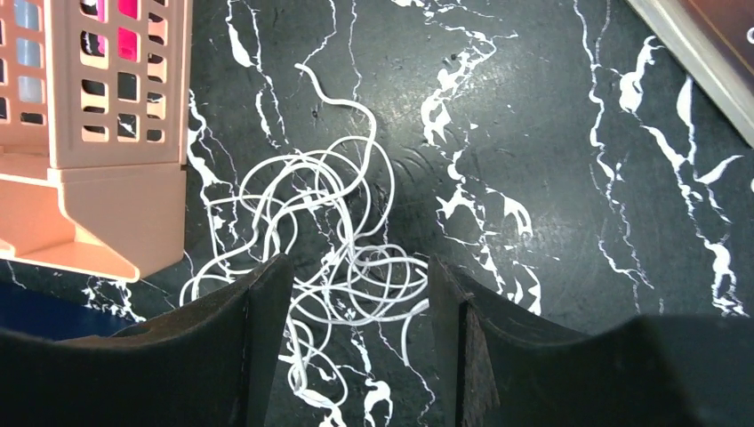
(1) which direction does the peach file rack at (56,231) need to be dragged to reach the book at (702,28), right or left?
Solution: right
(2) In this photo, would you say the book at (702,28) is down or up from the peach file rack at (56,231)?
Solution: up
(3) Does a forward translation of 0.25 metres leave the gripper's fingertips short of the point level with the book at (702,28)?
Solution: no
